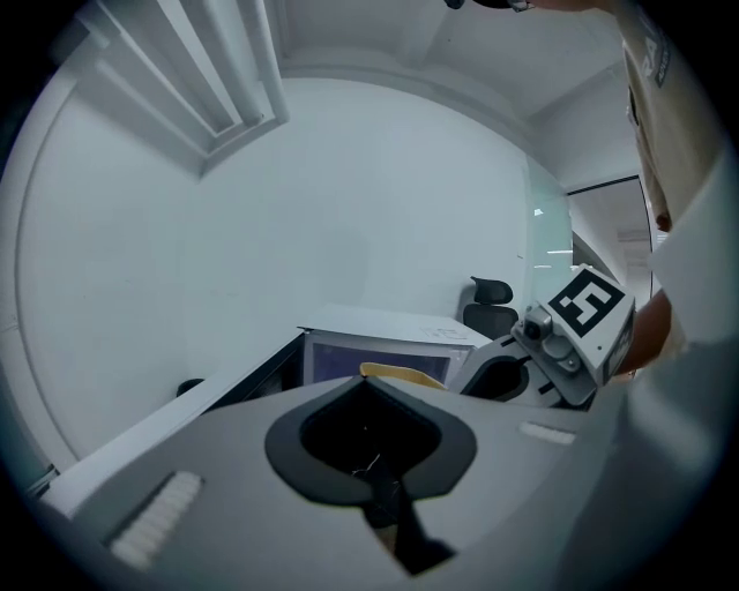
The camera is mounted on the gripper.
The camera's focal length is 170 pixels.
**Question:** Given the spot at <491, 217> and the spot at <210, 327>, return the one farther from the camera.
**Answer:** The spot at <491, 217> is more distant.

**Question:** Given the spot at <452, 336> and the spot at <445, 204>, return the one farther from the camera.
**Answer:** The spot at <445, 204> is more distant.

**Question:** Range to the spot at <510, 245>? A rough figure will do.
**Answer:** The spot at <510, 245> sits about 1076 mm away.

